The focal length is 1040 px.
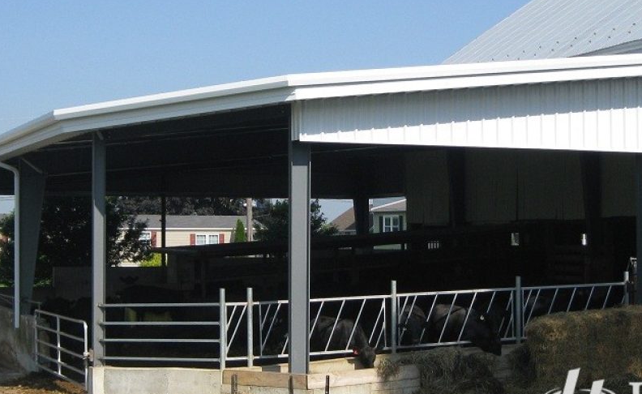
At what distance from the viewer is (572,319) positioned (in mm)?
12438

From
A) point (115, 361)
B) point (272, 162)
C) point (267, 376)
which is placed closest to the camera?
point (267, 376)

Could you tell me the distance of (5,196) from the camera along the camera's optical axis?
27515 mm

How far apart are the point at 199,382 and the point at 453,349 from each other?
3148 mm

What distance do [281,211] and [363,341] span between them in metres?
36.3

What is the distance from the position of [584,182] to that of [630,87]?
6635mm

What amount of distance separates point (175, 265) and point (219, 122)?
8105mm

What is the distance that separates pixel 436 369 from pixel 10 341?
838 cm

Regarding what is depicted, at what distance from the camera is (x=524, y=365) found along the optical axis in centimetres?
1308

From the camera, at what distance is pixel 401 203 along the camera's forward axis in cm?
7025

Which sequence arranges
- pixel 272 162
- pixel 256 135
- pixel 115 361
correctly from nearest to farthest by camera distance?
pixel 115 361, pixel 256 135, pixel 272 162

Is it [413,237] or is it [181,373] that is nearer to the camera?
[181,373]

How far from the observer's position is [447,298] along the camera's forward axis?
17130mm

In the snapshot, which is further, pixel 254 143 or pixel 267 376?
pixel 254 143

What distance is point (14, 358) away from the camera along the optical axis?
17412mm

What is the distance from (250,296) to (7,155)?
6.21 metres

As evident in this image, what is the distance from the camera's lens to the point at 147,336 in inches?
642

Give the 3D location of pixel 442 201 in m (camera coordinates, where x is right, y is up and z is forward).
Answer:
(2.82, -0.10, 24.16)

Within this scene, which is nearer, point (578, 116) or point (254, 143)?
point (578, 116)

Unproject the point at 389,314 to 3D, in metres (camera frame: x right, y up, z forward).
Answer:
(1.00, -1.72, 15.25)

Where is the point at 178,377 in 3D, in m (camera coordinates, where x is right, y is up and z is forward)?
(-1.74, -2.21, 12.81)

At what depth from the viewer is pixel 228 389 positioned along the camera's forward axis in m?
12.5

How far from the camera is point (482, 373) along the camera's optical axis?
12700 mm
